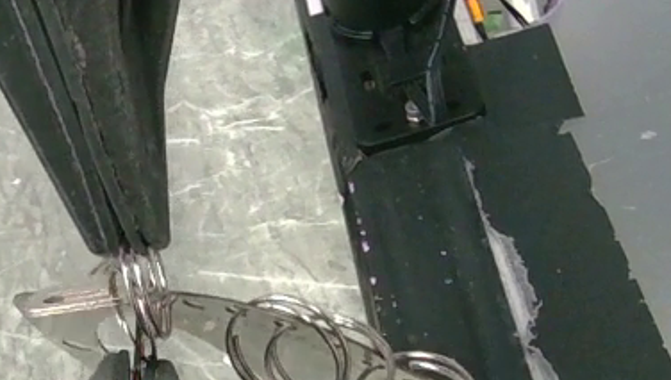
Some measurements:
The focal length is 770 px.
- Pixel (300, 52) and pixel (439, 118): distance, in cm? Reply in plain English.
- About 11.2 centimetres apart.
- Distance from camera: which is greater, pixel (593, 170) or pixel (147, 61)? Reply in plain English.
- Pixel (593, 170) is further away.
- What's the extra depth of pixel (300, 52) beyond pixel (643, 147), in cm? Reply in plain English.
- It's 9.3 centimetres farther away.
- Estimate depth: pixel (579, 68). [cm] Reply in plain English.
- 44.3 centimetres, roughly.
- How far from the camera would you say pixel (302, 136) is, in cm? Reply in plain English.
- I'd estimate 46.8 centimetres.
